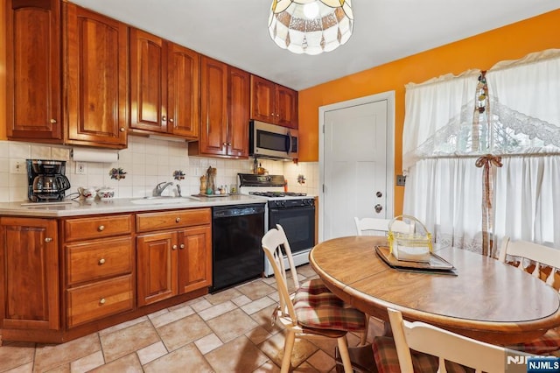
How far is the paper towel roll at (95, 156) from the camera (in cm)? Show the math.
Edge pixels: (71, 153), (119, 157)
True span ~ 40.3 cm
Apparent span = sqrt((119 - 71)**2 + (157 - 153)**2) = 48 px
Focal length ~ 250 px
Depth = focal length * true span / apparent span = 250 * 40.3 / 48 = 209.9 cm
